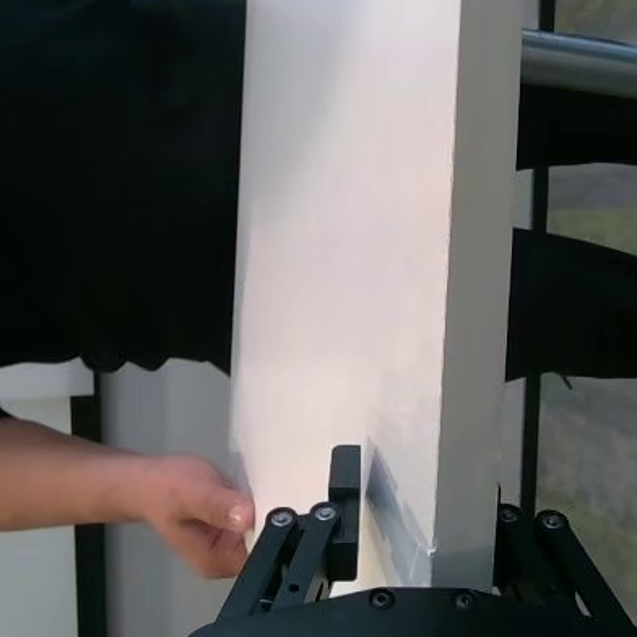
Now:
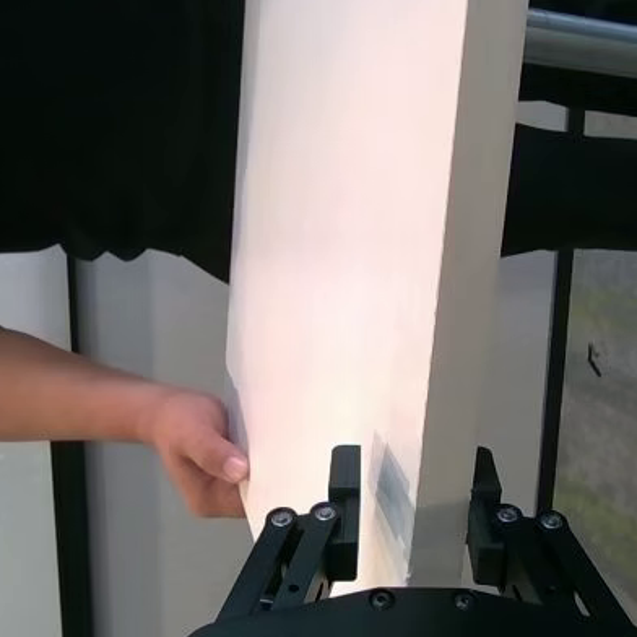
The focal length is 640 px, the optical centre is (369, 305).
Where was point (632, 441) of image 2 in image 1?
[601, 446]
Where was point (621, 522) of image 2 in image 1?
[595, 523]
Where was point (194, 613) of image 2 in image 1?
[200, 618]
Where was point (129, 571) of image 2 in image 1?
[141, 575]
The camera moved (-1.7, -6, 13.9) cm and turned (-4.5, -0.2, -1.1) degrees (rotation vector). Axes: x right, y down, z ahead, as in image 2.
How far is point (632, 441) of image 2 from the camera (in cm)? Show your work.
Match in image 1: (601, 446)
Lens distortion: small
With the camera's turn undone = (601, 446) rotated by (4.5, 0.2, 1.1) degrees = (598, 399)
Shift in y = 399 − 441 = -42 px
Pixels from centre = 399 − 305 = 94 px
Depth = (focal length × move down − pixels from centre × move ahead) ÷ shift = (640 × (-6) − 94 × 13.9) ÷ (-42) = (-3840 − 1306.6) ÷ (-42) = -5146.6 ÷ (-42) = 122.5 cm
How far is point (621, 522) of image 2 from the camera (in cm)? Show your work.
Match in image 1: (595, 523)
Lens distortion: small
With the camera's turn undone = (595, 523) rotated by (4.5, 0.2, 1.1) degrees = (589, 473)
Shift in y = 473 − 522 = -49 px
Pixels from centre = 473 − 305 = 168 px
Depth = (focal length × move down − pixels from centre × move ahead) ÷ shift = (640 × (-6) − 168 × 13.9) ÷ (-49) = (-3840 − 2335.2) ÷ (-49) = -6175.2 ÷ (-49) = 126.0 cm
